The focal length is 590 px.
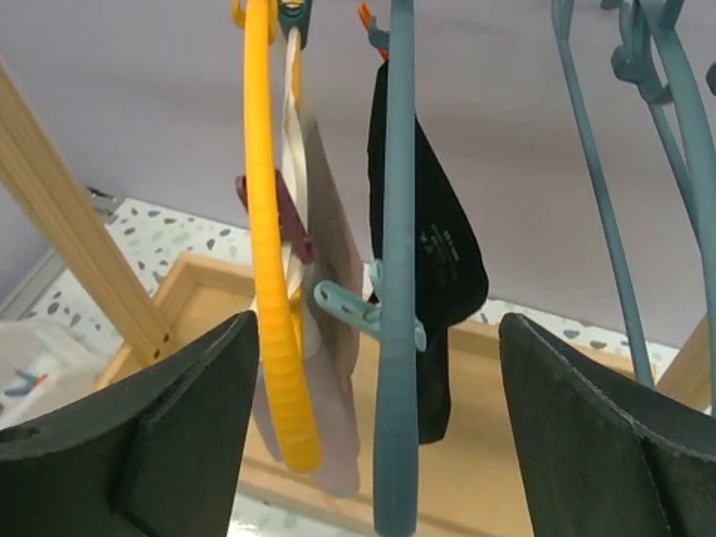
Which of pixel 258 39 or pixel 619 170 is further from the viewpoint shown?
pixel 619 170

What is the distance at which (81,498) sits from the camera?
0.066 m

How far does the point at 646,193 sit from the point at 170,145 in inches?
21.97

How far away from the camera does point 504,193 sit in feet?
1.923

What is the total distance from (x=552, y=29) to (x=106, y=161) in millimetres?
655

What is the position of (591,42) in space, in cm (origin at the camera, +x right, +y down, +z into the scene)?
(17.4, -16.9, 42.5)

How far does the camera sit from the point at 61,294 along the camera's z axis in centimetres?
79.4

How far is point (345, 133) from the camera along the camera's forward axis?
24.18 inches

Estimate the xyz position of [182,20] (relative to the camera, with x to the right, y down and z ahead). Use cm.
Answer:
(-17.3, -24.5, 57.9)

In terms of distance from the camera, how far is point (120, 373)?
66.2 centimetres

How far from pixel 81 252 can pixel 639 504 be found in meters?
0.547

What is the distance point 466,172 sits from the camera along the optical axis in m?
0.586

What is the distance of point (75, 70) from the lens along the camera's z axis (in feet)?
2.325

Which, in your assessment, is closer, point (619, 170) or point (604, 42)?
point (604, 42)

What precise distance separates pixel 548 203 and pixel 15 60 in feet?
2.194

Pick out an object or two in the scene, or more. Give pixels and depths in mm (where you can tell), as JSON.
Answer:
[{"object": "black underwear", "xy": [424, 240]}, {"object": "yellow hanger", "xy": [267, 263]}, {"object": "pink underwear", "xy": [319, 337], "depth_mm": 316}, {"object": "teal clip", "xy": [360, 313], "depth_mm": 251}, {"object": "teal hanger", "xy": [399, 158]}]

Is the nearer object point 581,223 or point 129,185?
point 581,223

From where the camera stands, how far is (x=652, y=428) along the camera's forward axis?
0.249 ft
